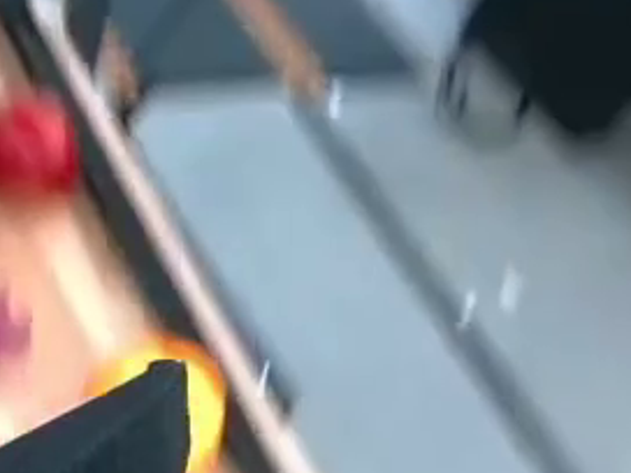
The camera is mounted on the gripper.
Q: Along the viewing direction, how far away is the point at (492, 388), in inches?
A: Approximately 65 inches.
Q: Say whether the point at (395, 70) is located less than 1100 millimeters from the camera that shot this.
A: No.
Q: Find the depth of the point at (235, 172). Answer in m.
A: Approximately 1.78 meters.
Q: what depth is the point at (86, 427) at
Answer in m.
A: Approximately 0.08 meters.
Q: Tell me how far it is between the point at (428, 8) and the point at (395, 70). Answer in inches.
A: Approximately 19 inches.
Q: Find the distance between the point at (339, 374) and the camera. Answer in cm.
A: Approximately 152 centimeters.
